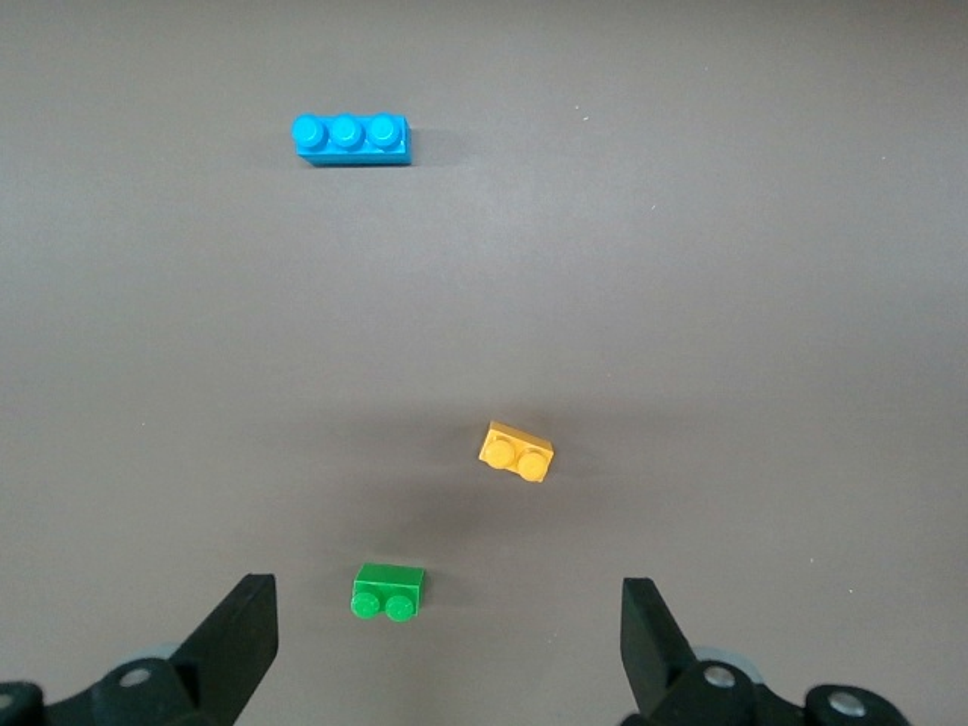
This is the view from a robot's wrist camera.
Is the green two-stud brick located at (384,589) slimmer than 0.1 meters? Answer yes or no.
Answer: Yes.
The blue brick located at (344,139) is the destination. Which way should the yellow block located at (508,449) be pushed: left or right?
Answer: Left.
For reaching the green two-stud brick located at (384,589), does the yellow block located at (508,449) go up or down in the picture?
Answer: Down.
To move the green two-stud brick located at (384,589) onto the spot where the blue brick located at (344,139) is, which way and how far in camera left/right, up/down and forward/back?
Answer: Left by 0.023 meters, up by 0.395 meters, back by 0.064 meters.
